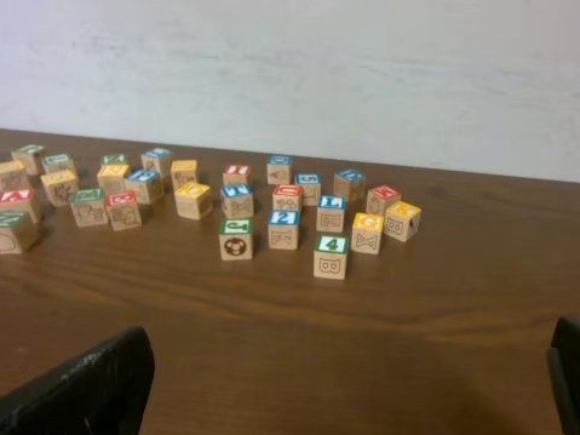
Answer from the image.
How wide must the gripper open to fit around the cube @ (402, 213)? Tell me briefly. To grasp the cube @ (402, 213), the gripper must open about 41 millimetres.
Find the depth of the green block @ (6, 219). Tell me briefly. The camera sees the green block @ (6, 219) at a depth of 370 millimetres.
